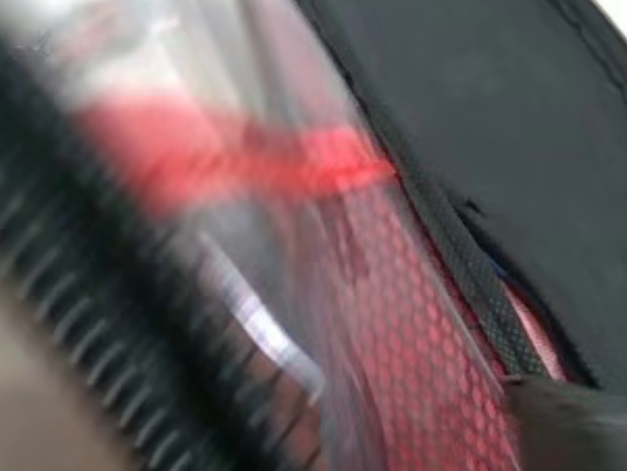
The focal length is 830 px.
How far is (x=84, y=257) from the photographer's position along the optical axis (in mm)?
67

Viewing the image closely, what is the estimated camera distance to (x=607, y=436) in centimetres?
7.4

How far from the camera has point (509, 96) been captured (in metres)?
0.242

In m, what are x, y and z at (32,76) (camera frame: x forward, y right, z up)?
(0.067, -0.022, 0.012)

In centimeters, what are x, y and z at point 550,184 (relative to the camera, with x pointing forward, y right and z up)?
(22.7, 6.5, 1.4)

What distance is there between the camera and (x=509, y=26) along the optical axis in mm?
263

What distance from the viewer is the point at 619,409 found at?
0.083 metres

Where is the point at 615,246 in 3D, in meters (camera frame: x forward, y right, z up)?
(0.223, 0.082, -0.003)

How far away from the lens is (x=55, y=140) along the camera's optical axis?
2.63 inches

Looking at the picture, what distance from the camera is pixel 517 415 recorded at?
93 millimetres

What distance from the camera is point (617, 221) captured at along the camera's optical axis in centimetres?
23.0

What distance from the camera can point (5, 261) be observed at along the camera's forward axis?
0.214 ft
